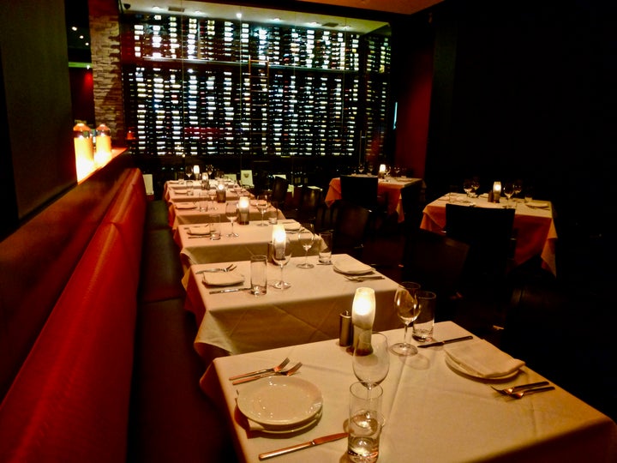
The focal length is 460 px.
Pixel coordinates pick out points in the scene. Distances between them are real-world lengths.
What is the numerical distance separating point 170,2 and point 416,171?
499 cm

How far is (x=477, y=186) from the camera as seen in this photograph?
5.21 meters

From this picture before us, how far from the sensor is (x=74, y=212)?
7.09 ft

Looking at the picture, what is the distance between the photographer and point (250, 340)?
191 cm

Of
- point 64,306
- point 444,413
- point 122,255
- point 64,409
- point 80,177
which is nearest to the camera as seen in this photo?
point 64,409

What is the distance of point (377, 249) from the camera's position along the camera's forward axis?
19.0 feet

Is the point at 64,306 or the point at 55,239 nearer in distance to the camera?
the point at 64,306

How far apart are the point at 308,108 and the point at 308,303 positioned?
7394mm

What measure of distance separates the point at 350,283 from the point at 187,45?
23.0ft

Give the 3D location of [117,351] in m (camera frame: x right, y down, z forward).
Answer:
(-0.67, 0.42, 1.62)

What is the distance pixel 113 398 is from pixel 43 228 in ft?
2.11

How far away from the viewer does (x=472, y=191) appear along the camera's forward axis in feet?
17.2

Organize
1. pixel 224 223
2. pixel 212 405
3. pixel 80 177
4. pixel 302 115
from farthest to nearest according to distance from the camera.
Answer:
pixel 302 115, pixel 224 223, pixel 80 177, pixel 212 405

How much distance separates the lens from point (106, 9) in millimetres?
6988

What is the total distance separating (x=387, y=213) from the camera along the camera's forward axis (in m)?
6.51

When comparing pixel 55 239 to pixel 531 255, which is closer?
pixel 55 239

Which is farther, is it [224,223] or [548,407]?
[224,223]

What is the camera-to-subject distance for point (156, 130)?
313 inches

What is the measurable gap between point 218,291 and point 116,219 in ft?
3.95

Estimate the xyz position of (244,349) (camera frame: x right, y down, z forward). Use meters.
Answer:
(-0.27, 0.49, 1.91)

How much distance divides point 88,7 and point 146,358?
6.38 m

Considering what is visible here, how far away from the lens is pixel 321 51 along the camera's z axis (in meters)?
8.67

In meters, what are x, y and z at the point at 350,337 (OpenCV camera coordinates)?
(0.14, 0.36, 1.56)
